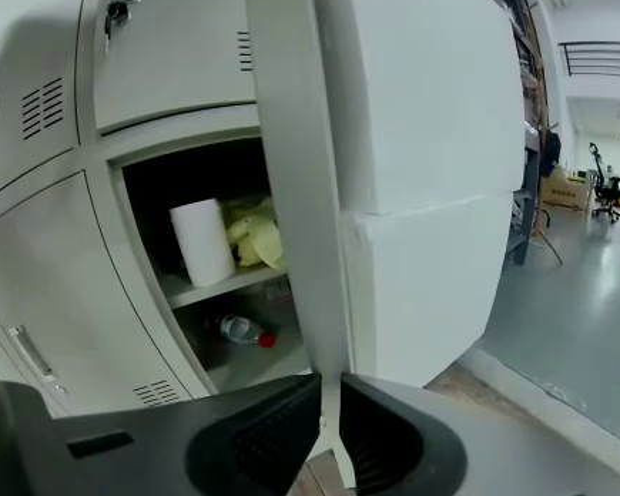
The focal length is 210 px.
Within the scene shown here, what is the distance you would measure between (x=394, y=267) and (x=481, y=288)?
1.184ft

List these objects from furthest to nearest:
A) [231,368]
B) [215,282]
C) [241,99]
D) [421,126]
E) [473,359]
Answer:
1. [473,359]
2. [231,368]
3. [215,282]
4. [421,126]
5. [241,99]

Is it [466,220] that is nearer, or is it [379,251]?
[379,251]

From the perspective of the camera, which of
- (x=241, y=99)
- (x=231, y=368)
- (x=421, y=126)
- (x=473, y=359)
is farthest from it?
(x=473, y=359)

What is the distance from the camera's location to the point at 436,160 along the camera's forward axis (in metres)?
0.303

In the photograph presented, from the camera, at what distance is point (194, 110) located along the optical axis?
0.754ft

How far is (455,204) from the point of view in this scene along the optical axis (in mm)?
336

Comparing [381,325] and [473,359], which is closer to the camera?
[381,325]

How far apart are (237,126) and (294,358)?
0.413m

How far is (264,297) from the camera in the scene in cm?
64.2

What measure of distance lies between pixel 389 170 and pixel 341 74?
0.151m

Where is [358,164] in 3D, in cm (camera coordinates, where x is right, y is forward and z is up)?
(6.4, 28.4, 11.6)

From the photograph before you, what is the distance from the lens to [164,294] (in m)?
0.329

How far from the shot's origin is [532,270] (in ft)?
2.793

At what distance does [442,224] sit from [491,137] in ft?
0.779

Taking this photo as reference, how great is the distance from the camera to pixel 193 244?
322 millimetres

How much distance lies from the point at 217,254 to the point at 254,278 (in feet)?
0.245

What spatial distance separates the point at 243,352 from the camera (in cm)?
43.5

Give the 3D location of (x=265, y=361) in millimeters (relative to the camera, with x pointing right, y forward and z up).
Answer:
(-96, 407, -232)

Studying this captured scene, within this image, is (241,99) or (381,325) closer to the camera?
(241,99)

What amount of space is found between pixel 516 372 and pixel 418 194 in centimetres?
62.1

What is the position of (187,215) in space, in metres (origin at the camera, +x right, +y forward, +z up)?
(-0.186, 0.311, 0.051)

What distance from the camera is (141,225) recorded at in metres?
0.427
